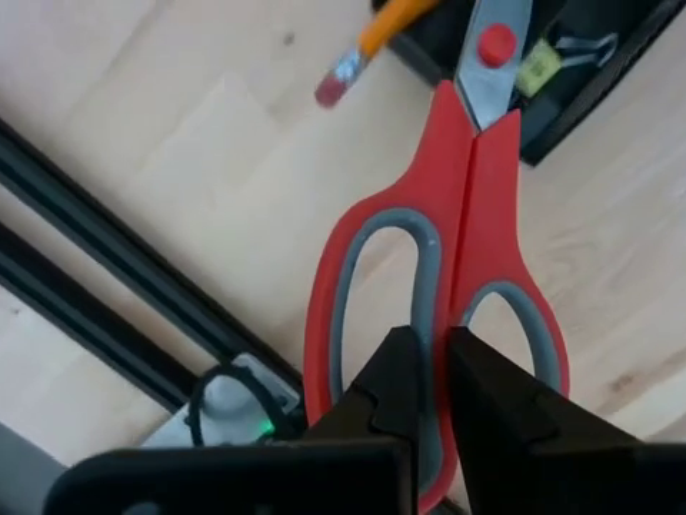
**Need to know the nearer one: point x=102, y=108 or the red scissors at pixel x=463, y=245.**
the red scissors at pixel x=463, y=245

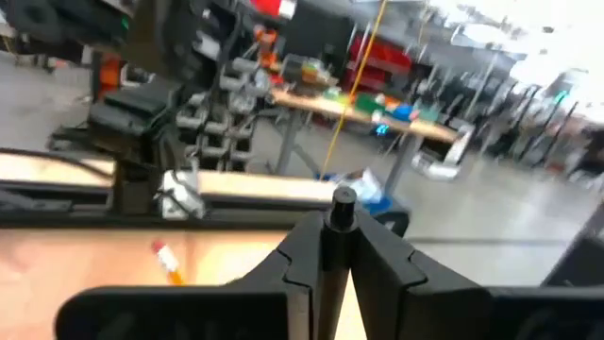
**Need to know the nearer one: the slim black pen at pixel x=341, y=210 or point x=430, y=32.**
the slim black pen at pixel x=341, y=210

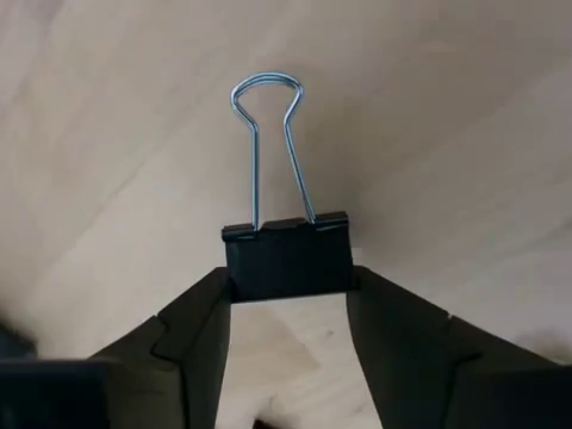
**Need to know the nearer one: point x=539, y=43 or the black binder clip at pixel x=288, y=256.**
point x=539, y=43

